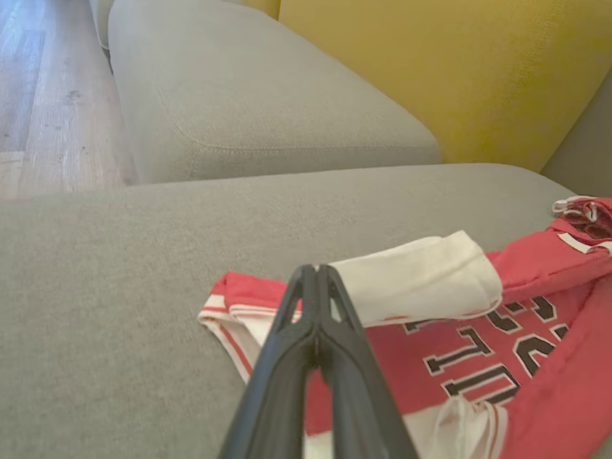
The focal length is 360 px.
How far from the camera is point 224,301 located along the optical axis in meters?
0.228

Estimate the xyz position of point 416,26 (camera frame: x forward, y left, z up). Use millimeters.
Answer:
(836, -258, 472)

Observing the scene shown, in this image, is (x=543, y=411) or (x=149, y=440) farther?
(x=543, y=411)

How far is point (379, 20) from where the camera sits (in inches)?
37.17

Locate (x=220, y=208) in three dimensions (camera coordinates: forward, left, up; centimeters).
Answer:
(33.1, 7.9, 1.9)

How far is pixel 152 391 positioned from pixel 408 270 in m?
0.149

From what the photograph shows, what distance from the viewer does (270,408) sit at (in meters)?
0.059

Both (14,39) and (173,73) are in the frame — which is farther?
(14,39)

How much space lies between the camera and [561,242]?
342 mm

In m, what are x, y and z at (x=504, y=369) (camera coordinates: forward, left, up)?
(0.241, -0.140, -0.099)

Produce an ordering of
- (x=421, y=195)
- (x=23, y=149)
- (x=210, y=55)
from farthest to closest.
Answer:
(x=23, y=149) → (x=210, y=55) → (x=421, y=195)

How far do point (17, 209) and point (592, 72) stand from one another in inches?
37.70

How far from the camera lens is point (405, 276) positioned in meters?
0.166

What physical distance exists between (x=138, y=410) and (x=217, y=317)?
6.6 centimetres

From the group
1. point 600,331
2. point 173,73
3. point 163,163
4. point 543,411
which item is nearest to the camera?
point 543,411

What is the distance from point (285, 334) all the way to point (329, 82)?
76.5cm

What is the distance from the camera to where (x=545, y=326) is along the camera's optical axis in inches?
11.12

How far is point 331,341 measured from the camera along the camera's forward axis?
0.247 feet

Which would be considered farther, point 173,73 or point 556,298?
point 173,73

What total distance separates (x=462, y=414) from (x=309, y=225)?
197 mm

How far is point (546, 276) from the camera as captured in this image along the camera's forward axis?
292 millimetres

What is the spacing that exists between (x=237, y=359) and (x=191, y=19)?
0.985 meters

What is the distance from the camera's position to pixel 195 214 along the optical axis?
0.317 metres
